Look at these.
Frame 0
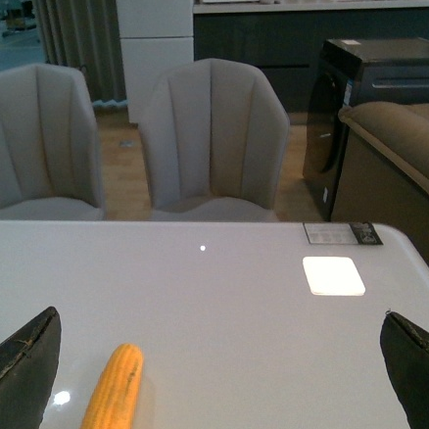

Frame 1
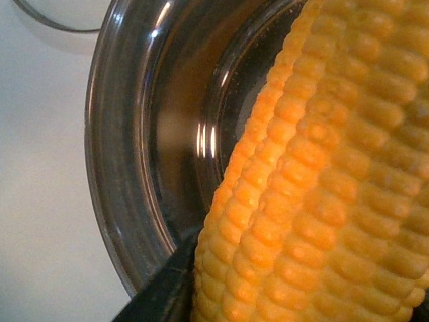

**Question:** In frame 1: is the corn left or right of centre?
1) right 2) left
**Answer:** 1

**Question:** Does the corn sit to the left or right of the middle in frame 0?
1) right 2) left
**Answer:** 2

